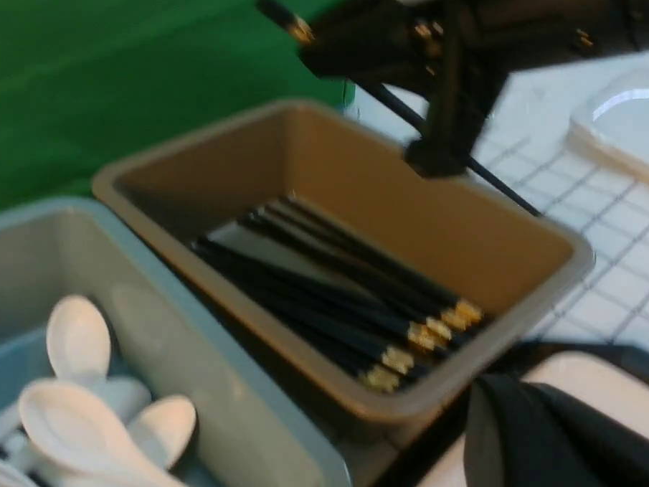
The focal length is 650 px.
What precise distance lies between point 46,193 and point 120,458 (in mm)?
199

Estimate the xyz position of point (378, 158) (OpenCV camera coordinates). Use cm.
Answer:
(4.4, -7.0, 54.4)

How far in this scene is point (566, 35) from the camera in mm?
238

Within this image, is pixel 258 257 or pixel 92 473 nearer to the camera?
pixel 92 473

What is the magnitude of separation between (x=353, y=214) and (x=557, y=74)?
1.401 ft

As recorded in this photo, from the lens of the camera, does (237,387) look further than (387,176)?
No

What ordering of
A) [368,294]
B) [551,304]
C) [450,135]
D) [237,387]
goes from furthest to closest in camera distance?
[368,294] > [551,304] > [237,387] > [450,135]

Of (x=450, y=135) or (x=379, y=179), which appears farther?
(x=379, y=179)

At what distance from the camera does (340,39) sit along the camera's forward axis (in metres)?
0.291

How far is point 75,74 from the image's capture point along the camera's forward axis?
1.362 ft

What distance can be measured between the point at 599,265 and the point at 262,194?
30.0cm

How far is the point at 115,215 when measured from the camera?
0.439m

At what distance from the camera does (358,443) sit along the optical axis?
409 mm

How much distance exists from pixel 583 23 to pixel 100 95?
0.320m

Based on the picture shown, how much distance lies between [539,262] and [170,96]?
0.298 meters

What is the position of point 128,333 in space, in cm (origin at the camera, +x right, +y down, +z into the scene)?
(-13.0, 6.0, 42.1)

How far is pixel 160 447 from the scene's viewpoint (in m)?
0.363

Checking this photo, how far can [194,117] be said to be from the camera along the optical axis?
20.51 inches

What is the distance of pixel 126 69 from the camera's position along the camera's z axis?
1.462 feet

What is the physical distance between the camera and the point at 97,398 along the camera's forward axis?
14.27 inches

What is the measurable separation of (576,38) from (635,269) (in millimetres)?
395

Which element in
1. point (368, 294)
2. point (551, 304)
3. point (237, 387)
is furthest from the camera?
point (368, 294)

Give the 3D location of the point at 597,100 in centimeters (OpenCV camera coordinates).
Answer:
(29.9, -15.7, 74.1)
